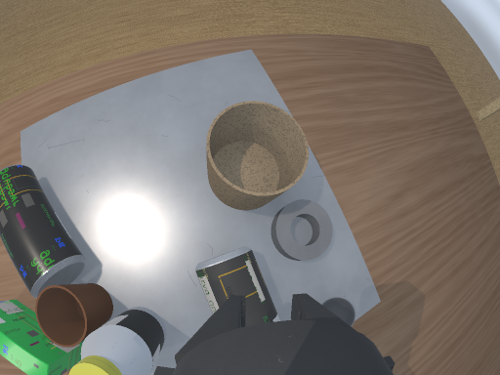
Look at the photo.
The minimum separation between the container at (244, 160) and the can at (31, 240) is 0.14 meters.
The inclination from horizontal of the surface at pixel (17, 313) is 90°.
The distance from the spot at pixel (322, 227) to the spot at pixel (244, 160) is 0.11 meters.
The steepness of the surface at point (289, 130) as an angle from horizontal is 88°.
